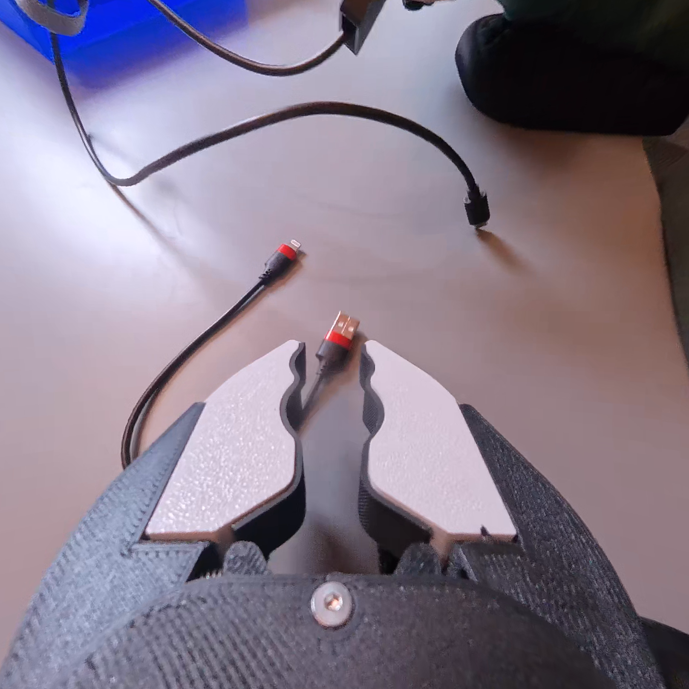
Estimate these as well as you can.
the point at (x=99, y=33) distance from viewpoint (mm) = 271
camera range to the point at (x=495, y=476) (mm) = 73
the point at (x=219, y=193) z distance from camera (mm) = 223
the point at (x=551, y=360) camera depth (mm) = 194
dist the point at (x=451, y=473) to the point at (x=544, y=560) (mm) = 22
lens-to-point at (x=544, y=560) distance (mm) = 58
